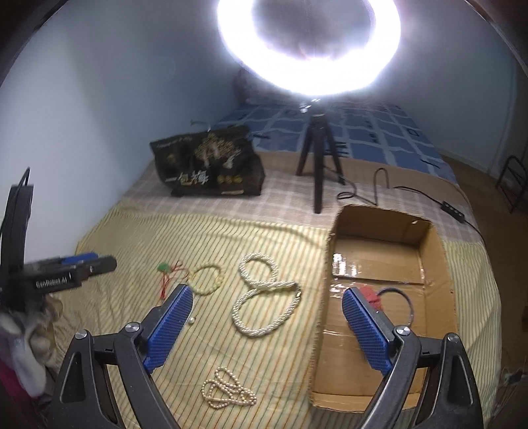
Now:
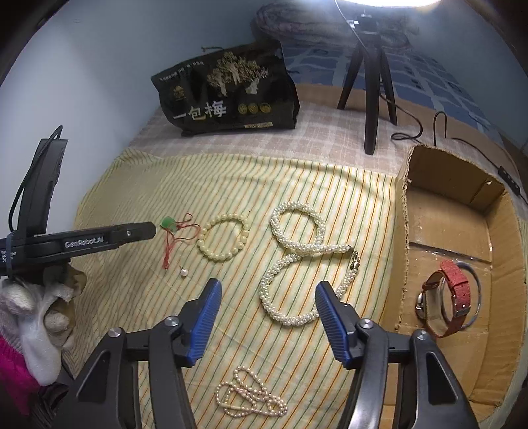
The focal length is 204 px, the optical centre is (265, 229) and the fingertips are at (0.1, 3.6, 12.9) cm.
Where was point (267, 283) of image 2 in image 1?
[237, 308]
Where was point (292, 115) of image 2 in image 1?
[258, 184]
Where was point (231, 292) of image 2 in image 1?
[212, 315]
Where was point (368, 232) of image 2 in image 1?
[309, 272]
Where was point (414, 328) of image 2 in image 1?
[350, 336]
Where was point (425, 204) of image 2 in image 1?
[356, 248]
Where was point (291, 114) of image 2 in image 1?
[257, 183]
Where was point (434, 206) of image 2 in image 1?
[365, 248]
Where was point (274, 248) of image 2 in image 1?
[242, 285]
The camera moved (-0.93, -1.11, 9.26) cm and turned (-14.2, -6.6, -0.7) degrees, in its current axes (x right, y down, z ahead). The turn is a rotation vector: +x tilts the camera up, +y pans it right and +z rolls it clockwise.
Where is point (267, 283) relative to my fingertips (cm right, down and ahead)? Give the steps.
Same point in image 1: (237, 308)
Lens distortion: too large to triangulate
Depth by eye ≈ 18.5 cm
Right of the camera = (x − centre x) × depth ÷ focal length = (267 − 265) × 18.5 ÷ 204 = 0.2 cm
Down from the camera = (y − centre y) × depth ÷ focal length = (283 − 229) × 18.5 ÷ 204 = 4.9 cm
Offset = (right, down, depth) − fingertips = (0.2, 4.9, 18.5) − (0.1, 3.6, 12.9) = (0.1, 1.3, 5.6) cm
Between the fingers? no
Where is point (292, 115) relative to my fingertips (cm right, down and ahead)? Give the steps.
Same point in image 1: (258, 184)
Lens distortion: too large to triangulate
Depth by eye ≈ 26.8 cm
Right of the camera ≈ 4.1 cm
Down from the camera ≈ -17.1 cm
Offset = (right, down, depth) − fingertips = (4.1, -17.1, 26.8) − (0.1, 3.6, 12.9) = (4.0, -20.7, 13.9) cm
Between the fingers? no
